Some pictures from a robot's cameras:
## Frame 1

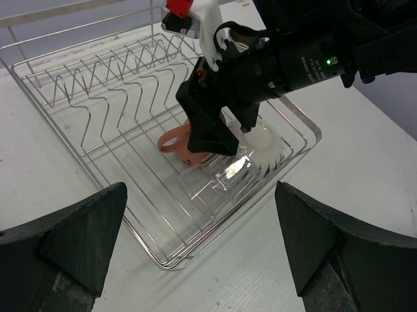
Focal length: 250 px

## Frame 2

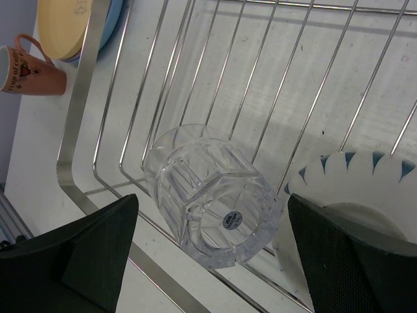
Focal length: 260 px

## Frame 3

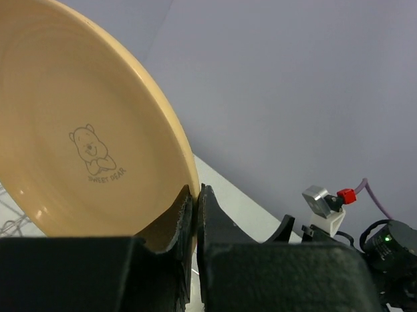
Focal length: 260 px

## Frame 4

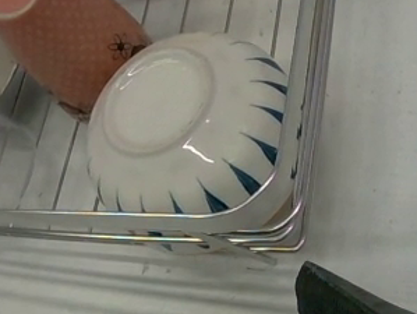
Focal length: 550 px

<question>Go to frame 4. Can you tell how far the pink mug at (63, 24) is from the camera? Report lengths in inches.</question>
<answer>10.5 inches</answer>
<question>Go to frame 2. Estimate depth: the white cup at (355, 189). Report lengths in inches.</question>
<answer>5.3 inches</answer>
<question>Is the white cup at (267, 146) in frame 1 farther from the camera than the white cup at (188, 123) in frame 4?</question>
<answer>yes</answer>
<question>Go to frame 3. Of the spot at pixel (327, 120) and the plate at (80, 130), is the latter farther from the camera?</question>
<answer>no</answer>
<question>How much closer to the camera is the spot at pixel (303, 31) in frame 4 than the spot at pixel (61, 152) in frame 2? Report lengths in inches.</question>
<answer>1.4 inches</answer>
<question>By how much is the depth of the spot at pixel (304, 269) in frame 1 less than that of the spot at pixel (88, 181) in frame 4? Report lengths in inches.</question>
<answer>9.2 inches</answer>
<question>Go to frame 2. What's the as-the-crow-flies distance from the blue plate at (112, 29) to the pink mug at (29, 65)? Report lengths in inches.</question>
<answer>6.0 inches</answer>
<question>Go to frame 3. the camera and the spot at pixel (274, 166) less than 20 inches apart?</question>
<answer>no</answer>
